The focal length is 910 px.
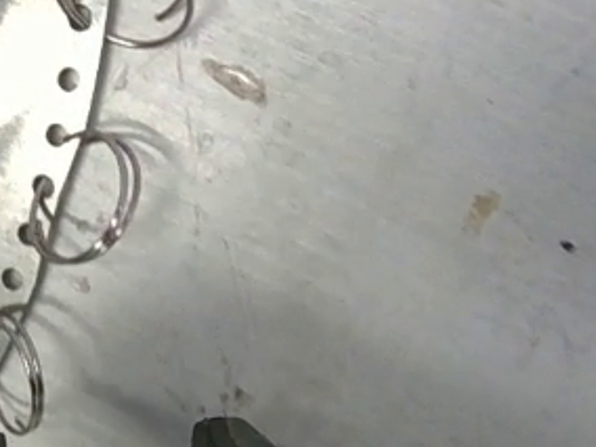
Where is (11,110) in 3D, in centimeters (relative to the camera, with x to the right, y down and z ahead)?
(-5.0, -2.0, 15.5)

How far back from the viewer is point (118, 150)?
0.504ft

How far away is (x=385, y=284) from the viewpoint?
15.1 centimetres

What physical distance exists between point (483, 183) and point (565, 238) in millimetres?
14

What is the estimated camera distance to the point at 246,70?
5.79 inches

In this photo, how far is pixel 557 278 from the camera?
146 millimetres

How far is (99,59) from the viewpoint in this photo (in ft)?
0.49

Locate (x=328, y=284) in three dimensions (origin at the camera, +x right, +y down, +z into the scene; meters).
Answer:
(0.004, 0.010, 0.152)

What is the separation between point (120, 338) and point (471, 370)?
60 millimetres

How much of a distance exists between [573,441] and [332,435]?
0.123ft

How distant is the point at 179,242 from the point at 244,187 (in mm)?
15

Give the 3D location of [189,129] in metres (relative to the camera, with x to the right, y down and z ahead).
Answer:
(-0.018, -0.015, 0.151)

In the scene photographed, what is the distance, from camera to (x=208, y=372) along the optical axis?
6.30 inches

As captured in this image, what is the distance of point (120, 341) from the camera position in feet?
0.53

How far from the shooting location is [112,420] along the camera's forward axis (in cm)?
16.6

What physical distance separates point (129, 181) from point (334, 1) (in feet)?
0.14

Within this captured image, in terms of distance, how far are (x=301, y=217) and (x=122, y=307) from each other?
0.119 ft

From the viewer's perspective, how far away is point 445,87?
0.14 metres
